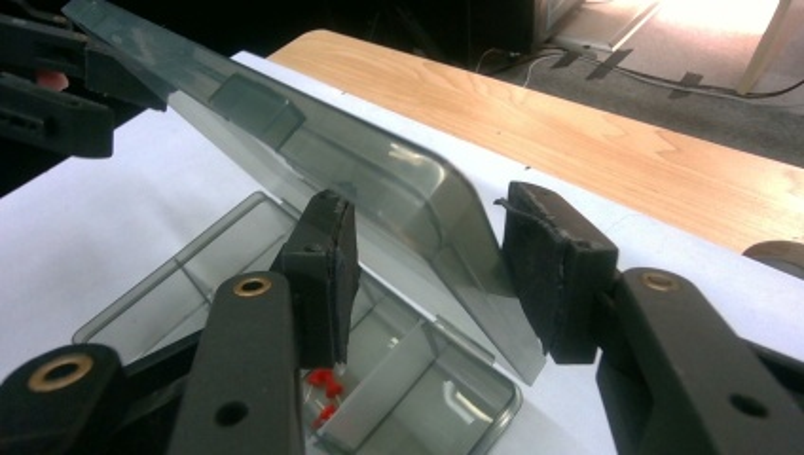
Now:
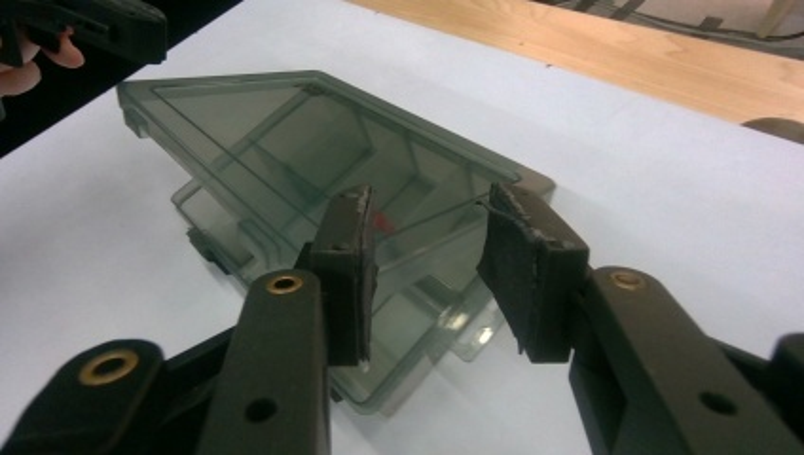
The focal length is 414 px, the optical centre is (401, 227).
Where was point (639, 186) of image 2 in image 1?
hidden
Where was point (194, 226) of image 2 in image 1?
hidden
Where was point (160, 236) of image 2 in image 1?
hidden
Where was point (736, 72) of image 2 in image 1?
[737, 181]
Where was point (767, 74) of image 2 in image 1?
[771, 185]
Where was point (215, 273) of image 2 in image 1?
hidden
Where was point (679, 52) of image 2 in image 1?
[672, 151]
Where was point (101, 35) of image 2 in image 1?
moved
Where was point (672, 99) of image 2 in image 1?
[667, 210]
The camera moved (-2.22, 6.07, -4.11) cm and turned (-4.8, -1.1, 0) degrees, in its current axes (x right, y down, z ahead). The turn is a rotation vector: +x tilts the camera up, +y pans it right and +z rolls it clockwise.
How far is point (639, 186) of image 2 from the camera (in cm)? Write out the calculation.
Same point in image 1: hidden, so can't triangulate
Estimated depth ≈ 24.1 cm
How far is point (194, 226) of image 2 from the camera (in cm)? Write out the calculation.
Same point in image 1: hidden, so can't triangulate
Estimated depth ≈ 25.2 cm
